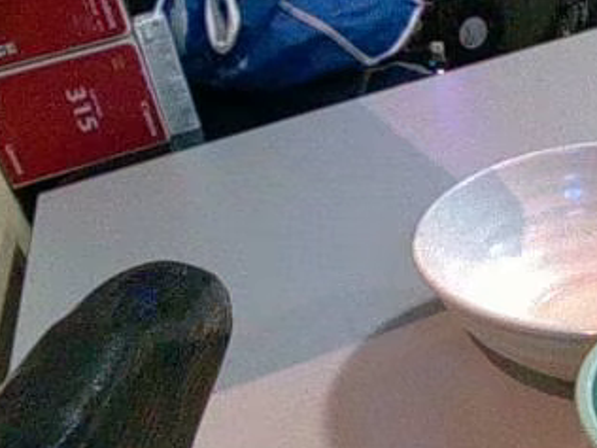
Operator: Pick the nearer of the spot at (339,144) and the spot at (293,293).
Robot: the spot at (293,293)
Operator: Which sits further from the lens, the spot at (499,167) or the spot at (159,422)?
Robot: the spot at (499,167)
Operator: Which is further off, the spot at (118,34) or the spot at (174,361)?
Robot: the spot at (118,34)
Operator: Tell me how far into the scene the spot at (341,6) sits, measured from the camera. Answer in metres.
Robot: 0.814 m
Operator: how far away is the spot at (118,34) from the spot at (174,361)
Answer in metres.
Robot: 0.673 m
